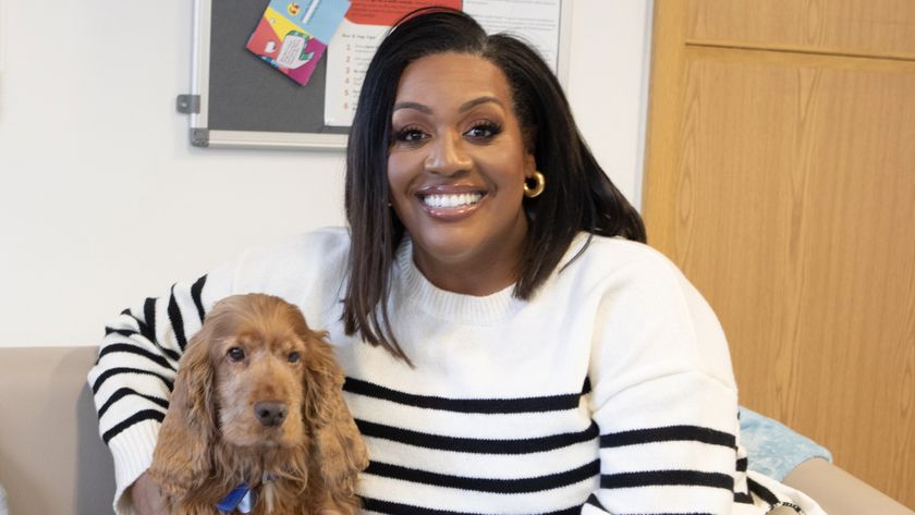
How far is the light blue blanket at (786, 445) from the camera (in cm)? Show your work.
Endpoints: (739, 421), (833, 460)
Real size ≈ 19.1 cm
Size in the image = √((833 - 739)² + (460 - 421)²) = 102 px
Focal length ≈ 1090 px
Distance = focal length · real size / size in the image = 1090 · 19.1 / 102 = 204.1 cm
